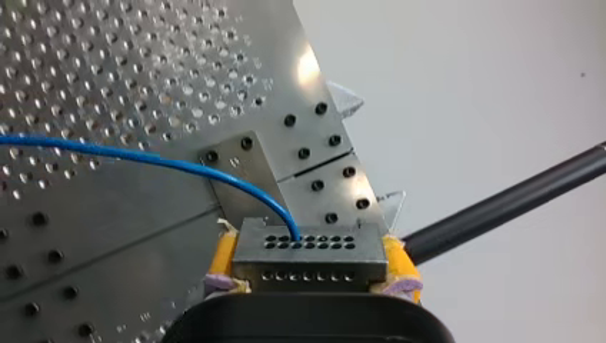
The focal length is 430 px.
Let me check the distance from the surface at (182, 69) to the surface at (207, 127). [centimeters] 5.4 cm
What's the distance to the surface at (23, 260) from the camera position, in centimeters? 32.9 cm
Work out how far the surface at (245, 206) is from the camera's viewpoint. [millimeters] 352 mm
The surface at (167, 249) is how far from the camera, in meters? 0.346 m
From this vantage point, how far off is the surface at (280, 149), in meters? 0.366 m
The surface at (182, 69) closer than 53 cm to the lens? yes
